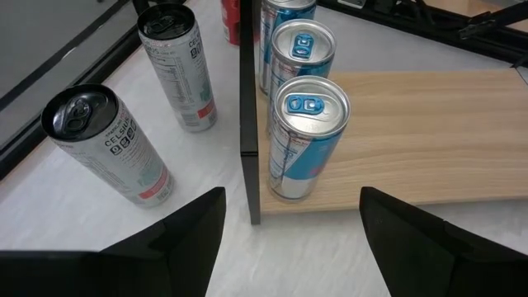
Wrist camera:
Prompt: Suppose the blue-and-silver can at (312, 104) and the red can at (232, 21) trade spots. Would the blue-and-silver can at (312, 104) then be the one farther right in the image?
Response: no

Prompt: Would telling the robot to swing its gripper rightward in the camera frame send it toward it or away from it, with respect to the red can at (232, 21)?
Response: away from it

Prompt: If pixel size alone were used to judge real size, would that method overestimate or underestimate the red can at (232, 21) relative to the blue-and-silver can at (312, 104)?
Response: underestimate

